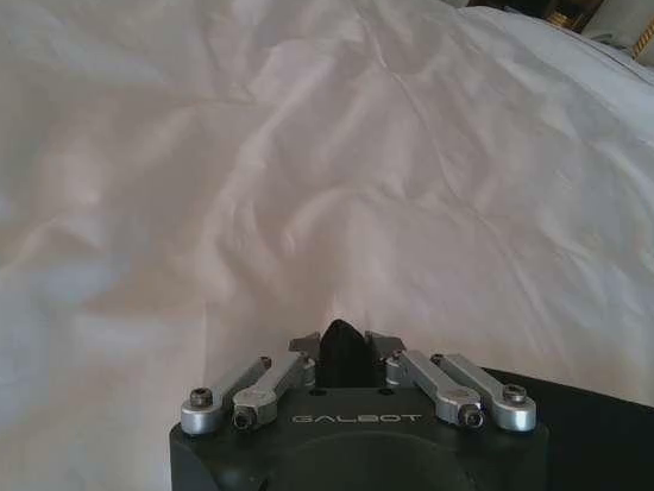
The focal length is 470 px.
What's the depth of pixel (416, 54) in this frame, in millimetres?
That's 714 millimetres.
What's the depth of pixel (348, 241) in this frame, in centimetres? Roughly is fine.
28 centimetres or so.
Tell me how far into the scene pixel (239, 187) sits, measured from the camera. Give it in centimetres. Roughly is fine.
It's about 28 centimetres away.
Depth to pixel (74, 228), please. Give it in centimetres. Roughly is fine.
I'd estimate 20 centimetres.
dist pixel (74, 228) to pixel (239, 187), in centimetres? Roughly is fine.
About 10 centimetres apart.
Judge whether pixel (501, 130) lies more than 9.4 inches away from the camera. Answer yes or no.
Yes
